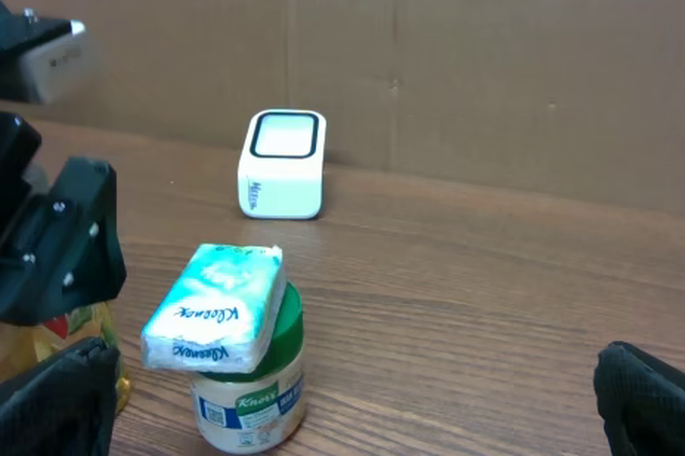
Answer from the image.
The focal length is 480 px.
Q1. In screen terms, is the small jar up or down from the Kleenex pack?
A: up B: down
A1. B

Q2. Does the width of the Kleenex pack fall short of 10cm?
A: Yes B: No
A2. A

